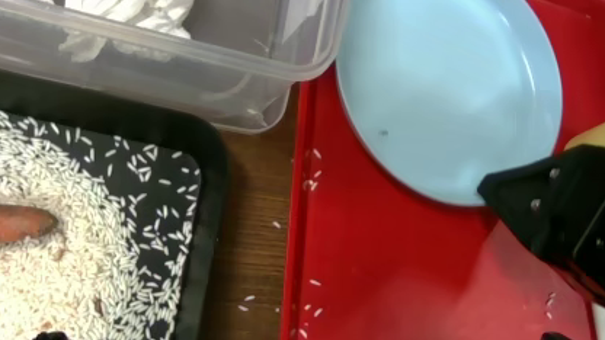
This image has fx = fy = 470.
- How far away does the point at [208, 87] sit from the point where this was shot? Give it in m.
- Around 0.24 metres.
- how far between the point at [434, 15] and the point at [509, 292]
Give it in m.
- Looks like 0.21 metres.
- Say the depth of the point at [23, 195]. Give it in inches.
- Somewhere near 10 inches.
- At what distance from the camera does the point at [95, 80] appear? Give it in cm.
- I'd estimate 25 centimetres.
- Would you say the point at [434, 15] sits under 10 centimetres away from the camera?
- nope
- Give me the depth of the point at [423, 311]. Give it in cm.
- 31 centimetres from the camera.
